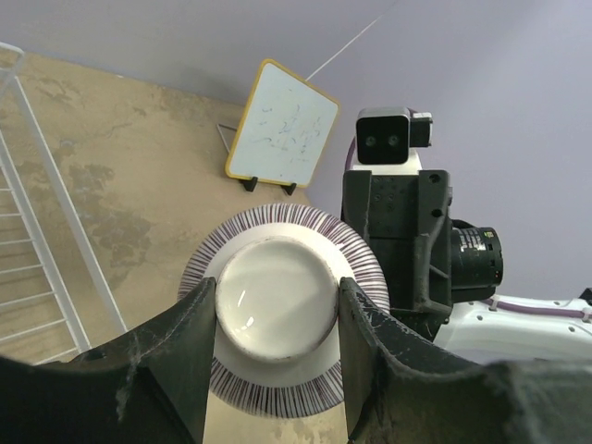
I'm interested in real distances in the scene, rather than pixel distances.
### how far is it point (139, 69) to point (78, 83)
around 12.2 cm

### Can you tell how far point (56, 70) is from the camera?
around 48.5 cm

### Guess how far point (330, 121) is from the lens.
around 83.1 cm

